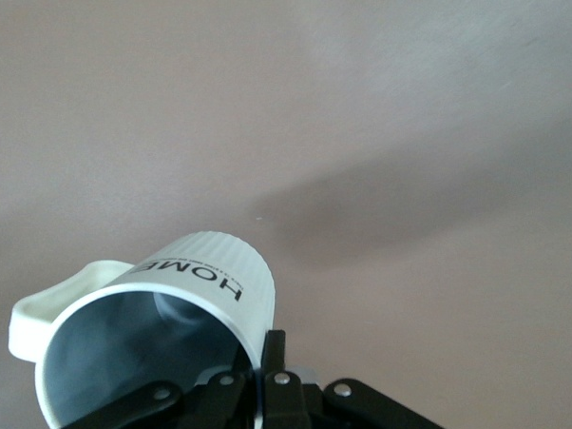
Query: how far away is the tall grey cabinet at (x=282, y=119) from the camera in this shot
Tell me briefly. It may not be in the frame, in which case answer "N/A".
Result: N/A
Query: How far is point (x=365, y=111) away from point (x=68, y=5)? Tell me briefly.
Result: Around 10.4 in, point to point.
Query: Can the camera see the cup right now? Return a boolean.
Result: True
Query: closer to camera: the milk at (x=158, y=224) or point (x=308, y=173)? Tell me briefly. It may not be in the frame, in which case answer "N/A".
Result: N/A
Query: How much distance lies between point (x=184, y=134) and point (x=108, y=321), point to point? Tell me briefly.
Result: About 7.4 in, straight-line.
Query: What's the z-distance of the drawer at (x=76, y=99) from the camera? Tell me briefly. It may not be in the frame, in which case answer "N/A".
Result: N/A
